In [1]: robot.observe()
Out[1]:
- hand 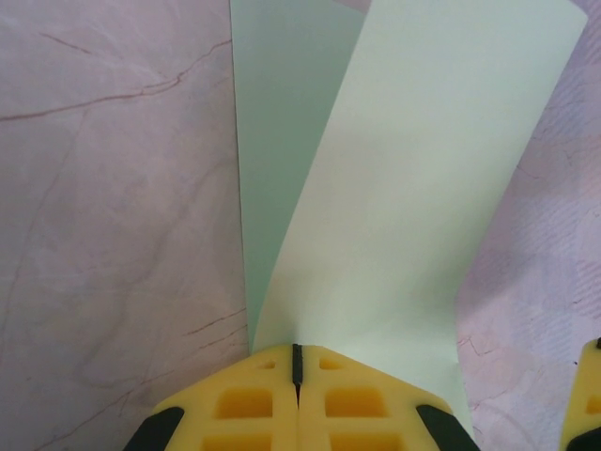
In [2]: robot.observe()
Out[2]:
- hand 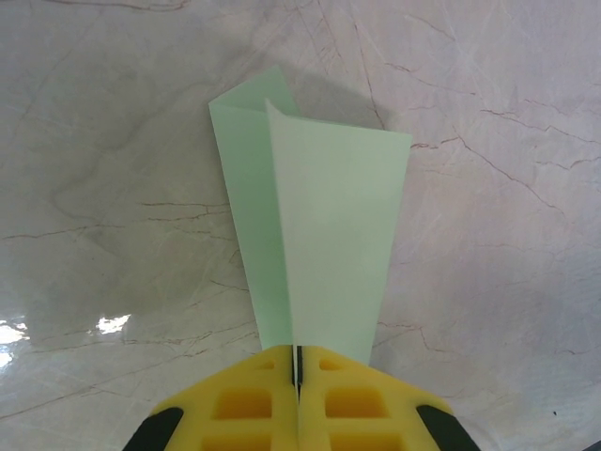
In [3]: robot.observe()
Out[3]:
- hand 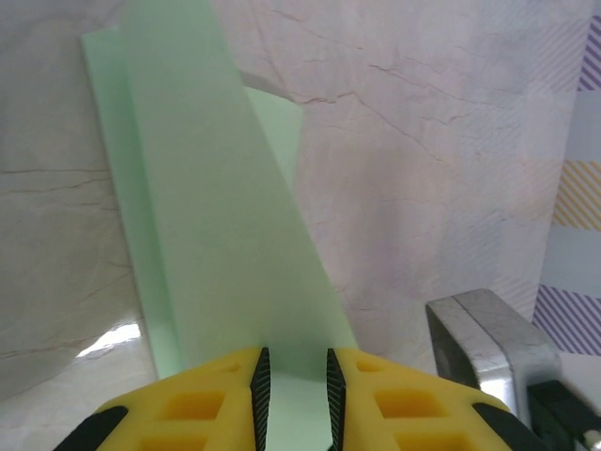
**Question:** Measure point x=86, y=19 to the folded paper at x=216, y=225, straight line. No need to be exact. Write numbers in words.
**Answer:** six centimetres

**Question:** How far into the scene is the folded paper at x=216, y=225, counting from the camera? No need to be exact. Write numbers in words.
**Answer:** nine centimetres

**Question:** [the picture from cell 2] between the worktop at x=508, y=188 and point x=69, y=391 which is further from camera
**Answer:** the worktop at x=508, y=188

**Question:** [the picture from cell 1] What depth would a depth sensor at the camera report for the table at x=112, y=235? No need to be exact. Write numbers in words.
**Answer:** seven centimetres

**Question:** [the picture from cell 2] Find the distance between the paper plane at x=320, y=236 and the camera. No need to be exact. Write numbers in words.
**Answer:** thirteen centimetres

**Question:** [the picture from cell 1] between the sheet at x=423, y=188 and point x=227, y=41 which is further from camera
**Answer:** the sheet at x=423, y=188

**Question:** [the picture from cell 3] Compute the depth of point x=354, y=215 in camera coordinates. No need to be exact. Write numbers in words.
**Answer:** seventeen centimetres

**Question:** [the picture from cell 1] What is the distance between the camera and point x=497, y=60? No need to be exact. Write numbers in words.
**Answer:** sixteen centimetres

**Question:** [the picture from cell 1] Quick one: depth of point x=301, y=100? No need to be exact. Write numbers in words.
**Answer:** nine centimetres

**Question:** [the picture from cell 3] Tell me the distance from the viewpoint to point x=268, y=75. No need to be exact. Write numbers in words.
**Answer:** twelve centimetres

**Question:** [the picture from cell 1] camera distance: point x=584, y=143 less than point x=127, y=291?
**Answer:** no

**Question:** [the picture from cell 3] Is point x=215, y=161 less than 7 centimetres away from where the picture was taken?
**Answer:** no

